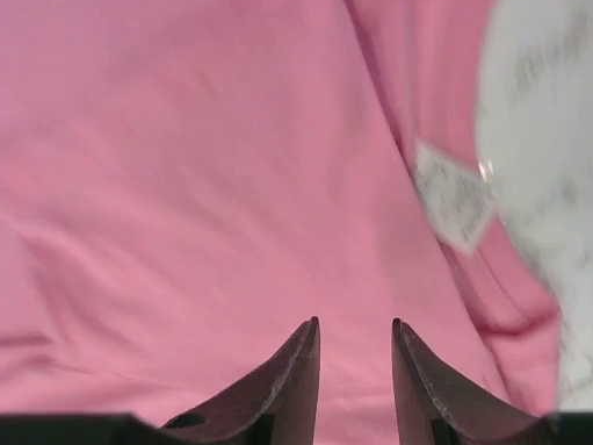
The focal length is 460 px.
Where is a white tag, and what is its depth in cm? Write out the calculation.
Position in the image: (453, 192)
Edge pixels: (414, 180), (487, 222)
Span in the image = √((487 - 414)² + (222 - 180)²) = 84 px
Physical span ≈ 3.6 cm
Depth = focal length · physical span / span in the image = 460 · 3.6 / 84 = 19.7 cm
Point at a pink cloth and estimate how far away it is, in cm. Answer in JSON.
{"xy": [203, 192], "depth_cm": 20.5}
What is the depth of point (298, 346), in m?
0.119
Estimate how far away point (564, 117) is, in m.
0.180
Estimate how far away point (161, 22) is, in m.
0.185
